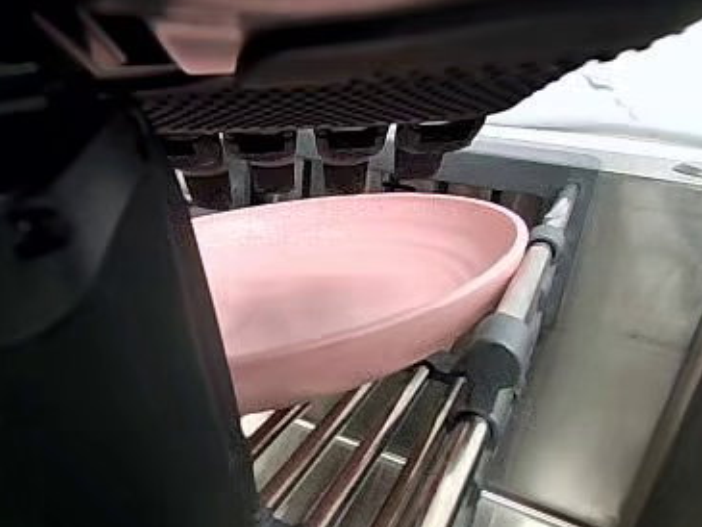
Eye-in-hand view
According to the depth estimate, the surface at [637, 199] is 10.7 inches from the camera.
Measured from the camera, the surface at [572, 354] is 11.4 inches away.
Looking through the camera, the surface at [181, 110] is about 2.8 inches away.
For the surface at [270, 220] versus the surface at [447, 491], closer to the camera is the surface at [447, 491].
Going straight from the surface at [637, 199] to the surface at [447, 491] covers 8.0 inches.
